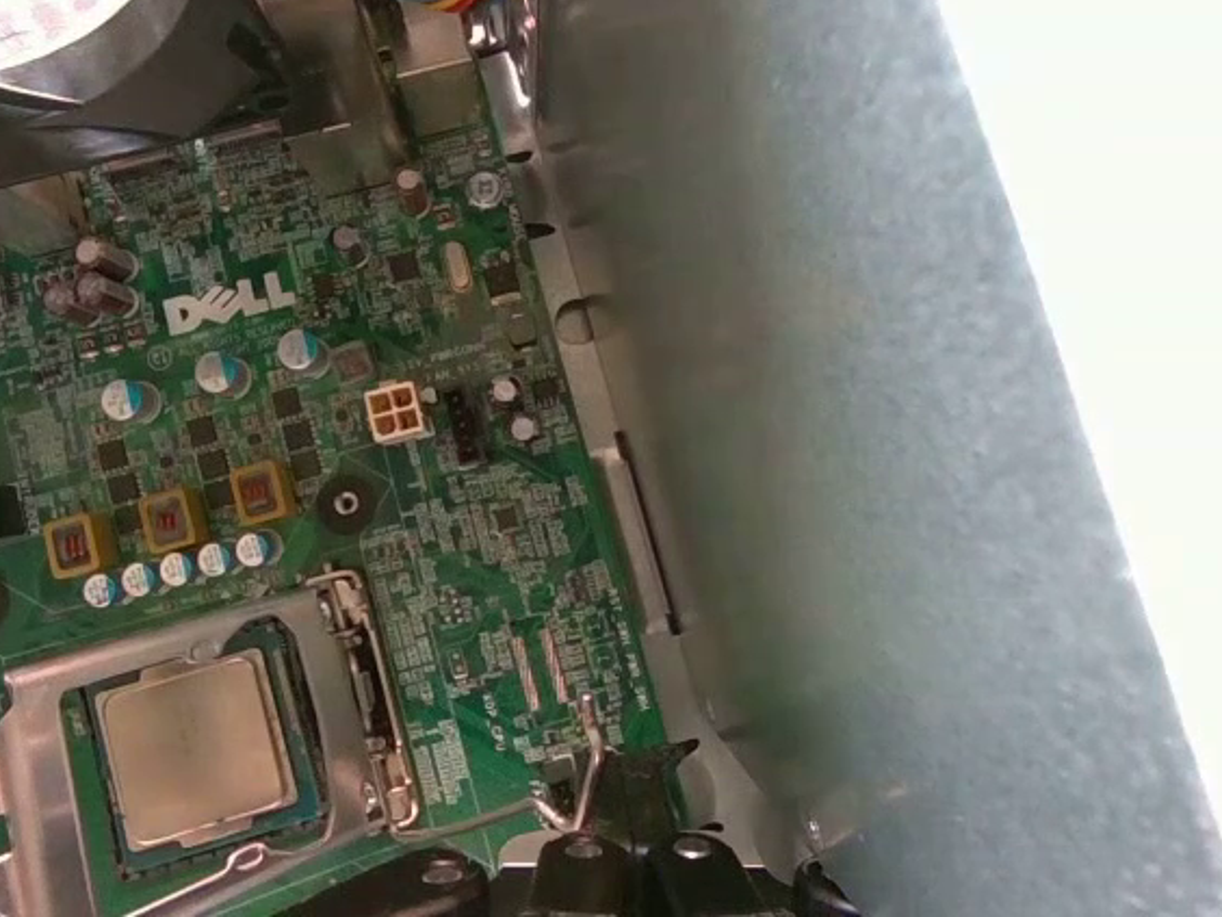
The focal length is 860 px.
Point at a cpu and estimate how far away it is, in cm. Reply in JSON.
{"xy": [196, 751], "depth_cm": 16.1}
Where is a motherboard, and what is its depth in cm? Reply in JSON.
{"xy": [237, 441], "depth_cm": 17.3}
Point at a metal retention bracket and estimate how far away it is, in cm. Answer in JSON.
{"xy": [40, 764], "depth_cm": 15.6}
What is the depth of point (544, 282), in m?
0.19
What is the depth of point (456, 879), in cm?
8.6
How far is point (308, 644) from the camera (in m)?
0.17
